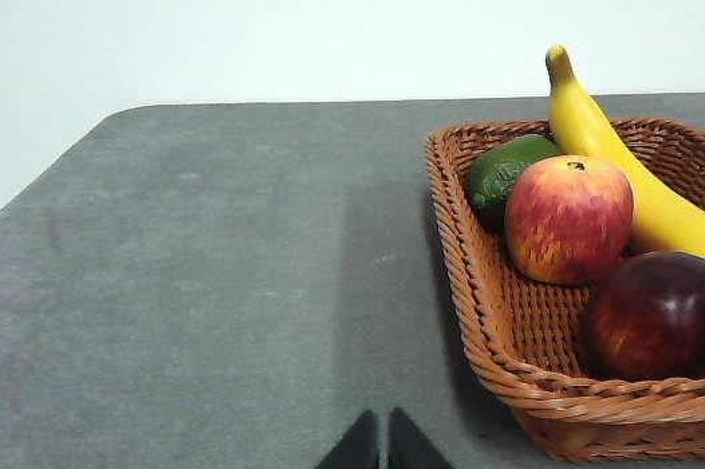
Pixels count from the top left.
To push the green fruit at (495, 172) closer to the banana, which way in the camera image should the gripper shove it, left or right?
right
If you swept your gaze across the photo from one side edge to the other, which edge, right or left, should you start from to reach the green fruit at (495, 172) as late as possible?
left
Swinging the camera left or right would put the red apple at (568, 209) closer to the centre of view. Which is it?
right
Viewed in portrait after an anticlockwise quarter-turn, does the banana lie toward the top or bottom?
top
